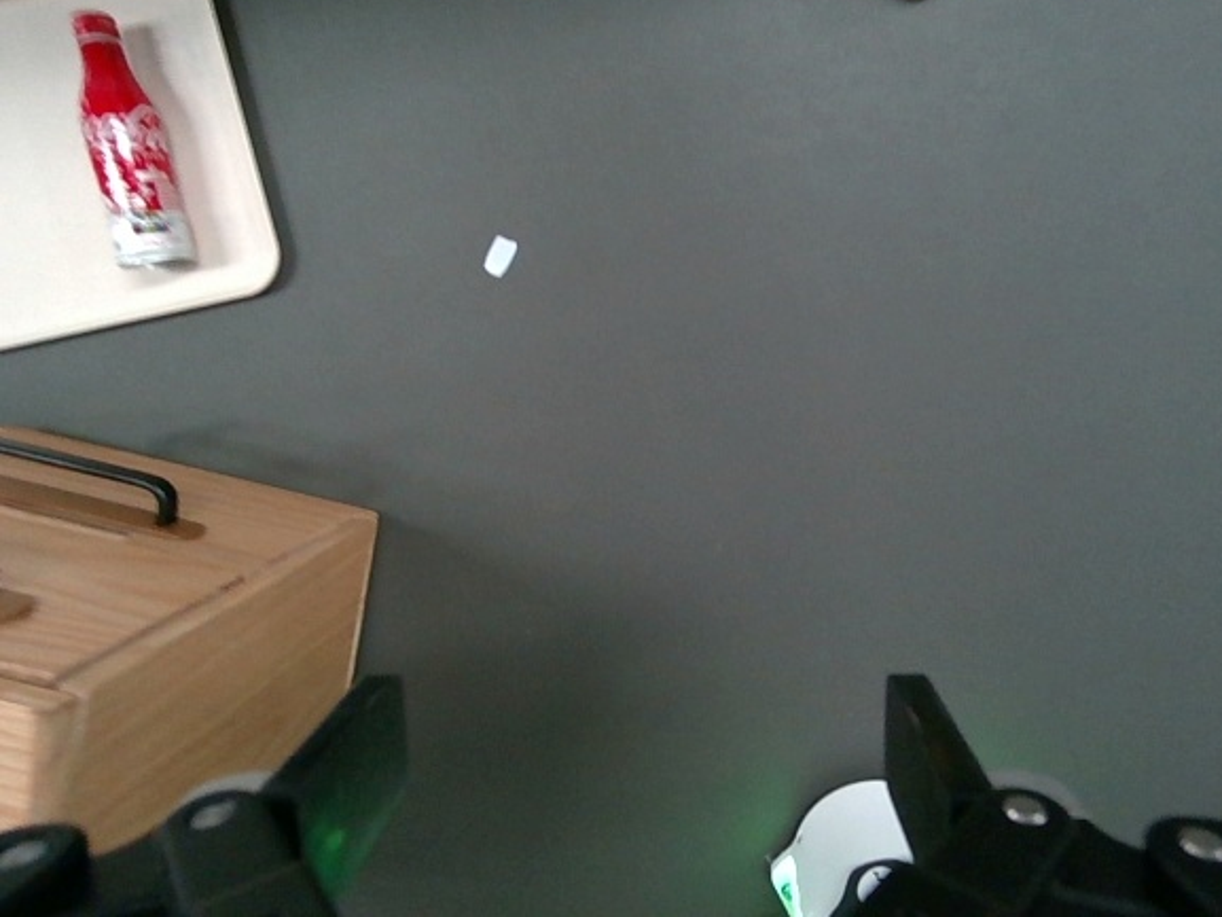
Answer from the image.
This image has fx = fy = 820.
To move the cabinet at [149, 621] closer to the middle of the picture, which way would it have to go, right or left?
Right.
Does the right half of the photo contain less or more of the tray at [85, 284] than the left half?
Less.
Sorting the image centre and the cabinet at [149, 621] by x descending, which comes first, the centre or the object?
The centre.
